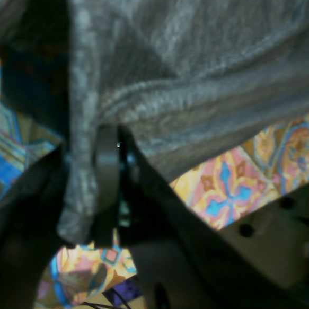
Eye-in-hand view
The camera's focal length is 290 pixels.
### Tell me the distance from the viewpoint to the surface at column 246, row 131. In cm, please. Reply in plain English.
I'd say 25.9 cm.

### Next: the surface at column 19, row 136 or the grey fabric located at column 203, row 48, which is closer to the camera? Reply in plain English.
The surface at column 19, row 136 is in front.

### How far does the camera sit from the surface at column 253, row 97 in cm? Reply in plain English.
About 25.4 cm.

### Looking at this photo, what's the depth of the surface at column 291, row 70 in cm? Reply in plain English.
Close to 27.7 cm.

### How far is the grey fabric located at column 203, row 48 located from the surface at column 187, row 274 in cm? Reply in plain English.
18.5 cm

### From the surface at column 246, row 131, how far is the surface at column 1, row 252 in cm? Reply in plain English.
About 23.1 cm.

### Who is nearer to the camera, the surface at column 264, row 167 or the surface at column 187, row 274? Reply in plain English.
The closer one is the surface at column 187, row 274.

